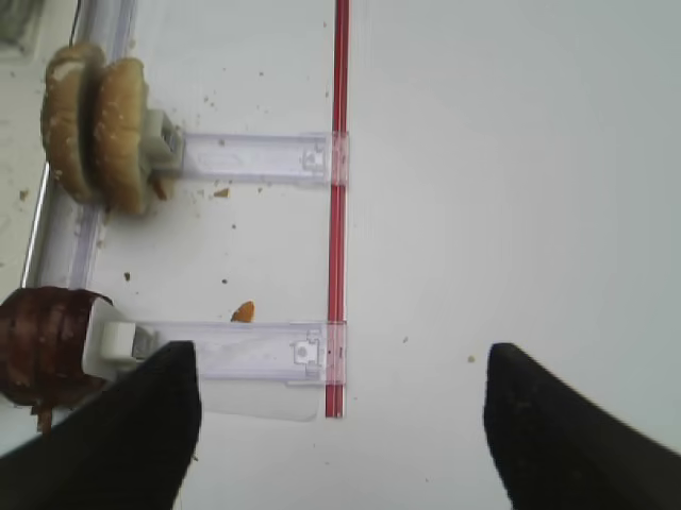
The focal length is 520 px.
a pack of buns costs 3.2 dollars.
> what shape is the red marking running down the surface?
a long straight stripe
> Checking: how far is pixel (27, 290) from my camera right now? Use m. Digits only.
0.273
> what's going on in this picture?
a white surface with crumbs on it has burger buns and a dark brown stack of what look like patties at the left, each next to a clear plastic strip, with two dark gripper fingers at the bottom.
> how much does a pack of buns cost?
a pack of buns costs 3.2 dollars.
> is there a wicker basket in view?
no, there isn't
